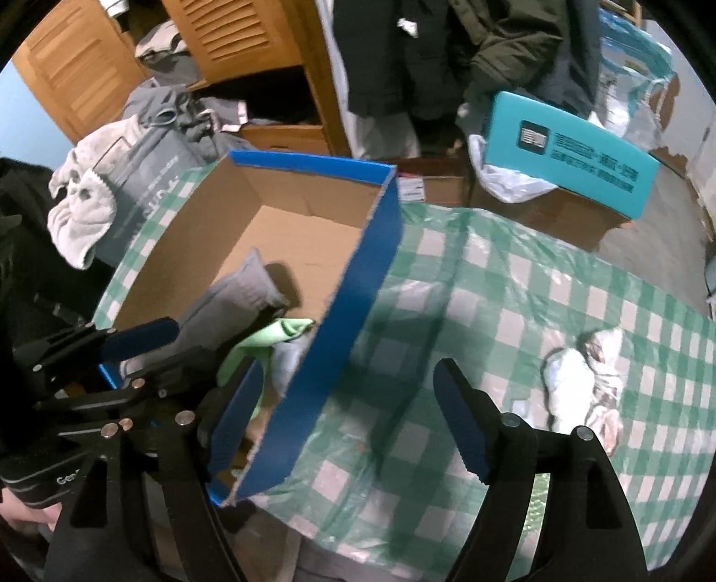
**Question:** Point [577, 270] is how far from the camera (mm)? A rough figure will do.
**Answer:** 259 millimetres

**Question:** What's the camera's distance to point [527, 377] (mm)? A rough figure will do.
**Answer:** 240 millimetres

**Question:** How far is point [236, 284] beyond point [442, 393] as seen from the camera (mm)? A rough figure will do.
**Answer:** 148 millimetres

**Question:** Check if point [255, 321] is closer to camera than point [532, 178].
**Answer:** Yes

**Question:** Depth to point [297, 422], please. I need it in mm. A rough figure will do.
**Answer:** 200 millimetres

